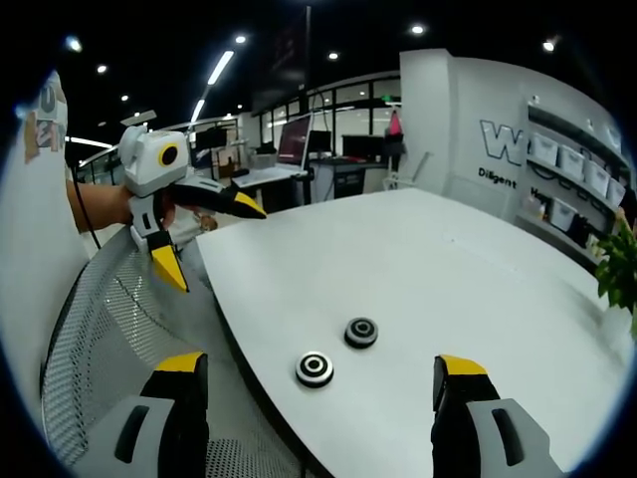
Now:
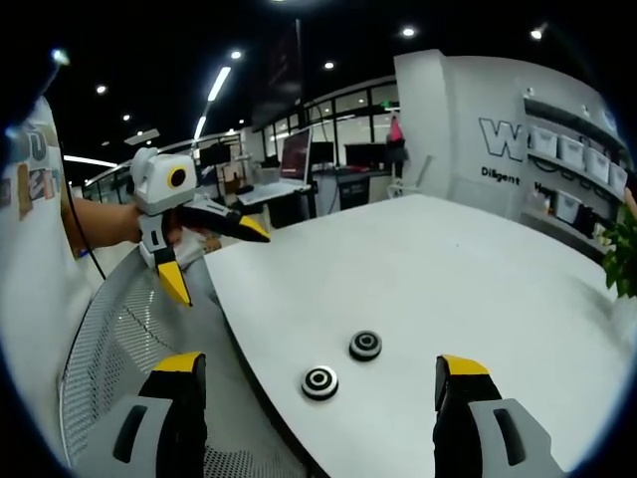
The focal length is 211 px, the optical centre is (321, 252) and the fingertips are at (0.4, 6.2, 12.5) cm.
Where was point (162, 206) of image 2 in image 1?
[153, 186]
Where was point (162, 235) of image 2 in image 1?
[154, 218]
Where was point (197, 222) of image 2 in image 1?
[190, 200]
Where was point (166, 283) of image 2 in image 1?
[161, 269]
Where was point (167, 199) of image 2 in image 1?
[158, 179]
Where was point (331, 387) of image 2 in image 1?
[326, 374]
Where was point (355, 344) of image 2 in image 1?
[351, 330]
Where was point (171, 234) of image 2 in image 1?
[164, 217]
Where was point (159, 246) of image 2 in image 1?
[152, 230]
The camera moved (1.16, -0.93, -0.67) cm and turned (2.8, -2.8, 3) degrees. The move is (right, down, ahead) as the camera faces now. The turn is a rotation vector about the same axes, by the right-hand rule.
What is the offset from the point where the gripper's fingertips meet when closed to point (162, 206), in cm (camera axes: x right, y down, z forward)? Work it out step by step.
In image 1: (153, 186)
Lens distortion: too large to triangulate
Estimated depth ≈ 18.8 cm
Right of the camera ≈ -18.2 cm
Down from the camera ≈ -5.3 cm
Offset = (right, down, depth) - fingertips = (-18.2, -5.3, 18.8) - (0.4, 6.2, 12.5) = (-18.6, -11.5, 6.3) cm
Between the fingers? no
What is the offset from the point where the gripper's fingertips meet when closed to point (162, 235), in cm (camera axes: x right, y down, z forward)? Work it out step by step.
In image 1: (154, 218)
Lens distortion: too large to triangulate
Estimated depth ≈ 18.9 cm
Right of the camera ≈ -17.9 cm
Down from the camera ≈ -1.9 cm
Offset = (right, down, depth) - fingertips = (-17.9, -1.9, 18.9) - (0.4, 6.2, 12.5) = (-18.3, -8.1, 6.4) cm
Between the fingers? no
